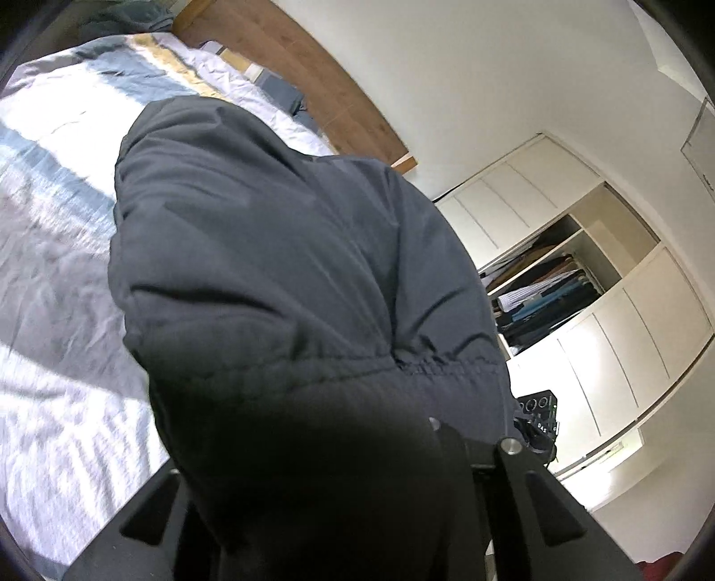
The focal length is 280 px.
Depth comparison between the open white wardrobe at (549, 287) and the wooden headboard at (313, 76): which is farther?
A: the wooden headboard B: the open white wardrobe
B: the open white wardrobe
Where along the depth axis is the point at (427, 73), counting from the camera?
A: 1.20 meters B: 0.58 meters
A: 1.20 meters
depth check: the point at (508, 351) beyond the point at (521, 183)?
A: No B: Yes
A: No
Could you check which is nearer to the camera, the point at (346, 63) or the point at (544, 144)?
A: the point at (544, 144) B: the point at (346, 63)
B: the point at (346, 63)
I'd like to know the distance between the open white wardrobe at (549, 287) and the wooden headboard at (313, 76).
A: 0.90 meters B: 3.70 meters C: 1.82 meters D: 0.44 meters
C: 1.82 meters
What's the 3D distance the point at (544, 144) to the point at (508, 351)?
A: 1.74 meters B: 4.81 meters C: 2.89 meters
A: 1.74 meters
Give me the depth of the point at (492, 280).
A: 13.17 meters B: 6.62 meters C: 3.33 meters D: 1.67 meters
D: 1.67 meters
